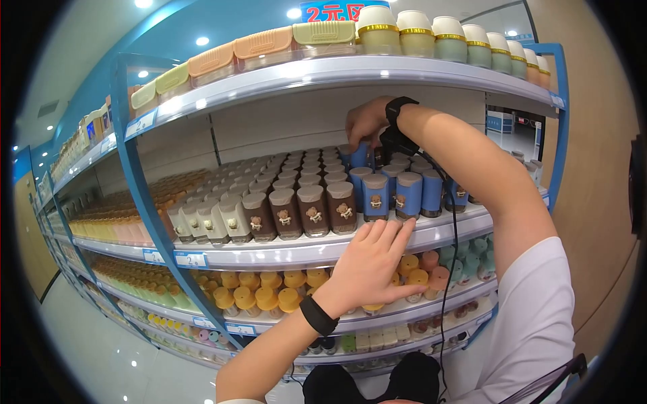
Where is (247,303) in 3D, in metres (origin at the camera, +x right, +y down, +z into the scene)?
(-0.209, 0.291, 0.437)

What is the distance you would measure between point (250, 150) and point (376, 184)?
459mm

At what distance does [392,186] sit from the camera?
370 millimetres

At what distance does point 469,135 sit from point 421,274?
14.49 inches

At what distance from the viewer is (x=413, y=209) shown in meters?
0.345

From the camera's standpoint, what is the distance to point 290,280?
510 millimetres

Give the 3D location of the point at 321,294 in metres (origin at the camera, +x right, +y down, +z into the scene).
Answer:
(-0.014, 0.153, 0.271)

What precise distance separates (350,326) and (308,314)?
47.7cm

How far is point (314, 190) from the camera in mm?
333

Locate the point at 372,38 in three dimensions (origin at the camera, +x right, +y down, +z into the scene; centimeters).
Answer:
(5.5, -20.1, 21.9)

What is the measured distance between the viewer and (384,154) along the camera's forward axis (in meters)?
0.617

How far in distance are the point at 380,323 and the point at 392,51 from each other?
75.8 centimetres

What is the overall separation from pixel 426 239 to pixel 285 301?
0.347m

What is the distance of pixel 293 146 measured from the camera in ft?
2.062

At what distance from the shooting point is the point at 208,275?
0.535 metres

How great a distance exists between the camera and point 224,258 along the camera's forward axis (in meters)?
0.337

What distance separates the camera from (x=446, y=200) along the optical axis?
37.8 cm
